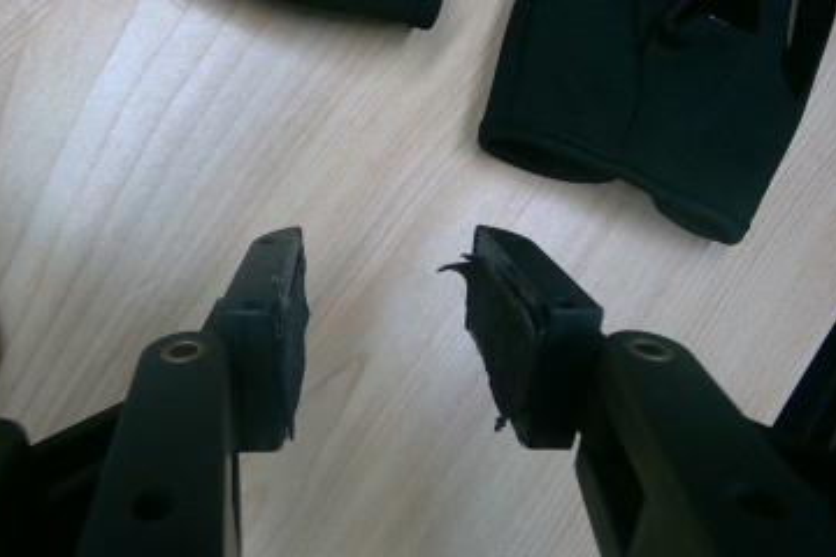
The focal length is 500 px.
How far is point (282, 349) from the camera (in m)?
0.08
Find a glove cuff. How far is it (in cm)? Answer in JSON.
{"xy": [651, 114], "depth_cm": 15.4}
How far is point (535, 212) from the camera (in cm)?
15.8
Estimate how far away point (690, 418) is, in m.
0.06
